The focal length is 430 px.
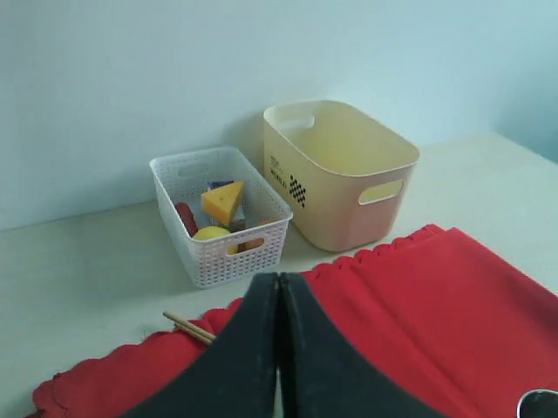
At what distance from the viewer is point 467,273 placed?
619mm

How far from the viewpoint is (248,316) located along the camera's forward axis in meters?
0.090

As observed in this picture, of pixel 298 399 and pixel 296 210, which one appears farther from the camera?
pixel 296 210

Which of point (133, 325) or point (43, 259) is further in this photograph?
point (43, 259)

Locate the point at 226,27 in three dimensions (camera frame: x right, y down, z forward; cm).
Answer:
(-7.3, -23.3, 61.8)

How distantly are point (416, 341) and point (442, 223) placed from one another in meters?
0.280

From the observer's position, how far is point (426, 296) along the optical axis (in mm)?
575

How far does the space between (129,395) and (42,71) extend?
39.8cm

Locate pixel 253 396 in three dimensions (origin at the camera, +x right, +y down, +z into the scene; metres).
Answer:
(-0.003, 0.030, 0.063)

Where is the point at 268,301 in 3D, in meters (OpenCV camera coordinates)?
(-0.002, 0.025, 0.097)

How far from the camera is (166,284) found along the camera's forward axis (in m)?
0.568

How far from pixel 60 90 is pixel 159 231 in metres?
0.238

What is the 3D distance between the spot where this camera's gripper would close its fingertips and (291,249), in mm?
531

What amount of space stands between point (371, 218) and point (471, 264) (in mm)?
160

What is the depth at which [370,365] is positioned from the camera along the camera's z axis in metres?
0.075

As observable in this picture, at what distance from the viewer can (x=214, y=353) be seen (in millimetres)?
77

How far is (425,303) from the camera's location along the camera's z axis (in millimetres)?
565

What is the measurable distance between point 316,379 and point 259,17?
2.071 feet

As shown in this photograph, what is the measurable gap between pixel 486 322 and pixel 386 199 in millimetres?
200

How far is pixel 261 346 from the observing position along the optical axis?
0.261 feet

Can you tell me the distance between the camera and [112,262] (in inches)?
23.37

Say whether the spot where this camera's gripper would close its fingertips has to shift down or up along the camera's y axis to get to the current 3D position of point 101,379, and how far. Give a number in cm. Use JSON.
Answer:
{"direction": "down", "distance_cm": 16.1}

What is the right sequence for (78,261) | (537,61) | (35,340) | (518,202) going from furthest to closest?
(537,61) > (518,202) > (78,261) > (35,340)

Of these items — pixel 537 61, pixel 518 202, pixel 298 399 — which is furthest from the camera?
pixel 537 61

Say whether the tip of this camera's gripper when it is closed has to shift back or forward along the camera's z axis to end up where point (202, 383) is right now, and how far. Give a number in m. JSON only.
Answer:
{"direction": "back", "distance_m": 0.053}

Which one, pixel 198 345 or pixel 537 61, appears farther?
pixel 537 61

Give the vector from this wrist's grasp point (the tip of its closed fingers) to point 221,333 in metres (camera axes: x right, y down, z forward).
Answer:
(-0.013, -0.004, -0.035)
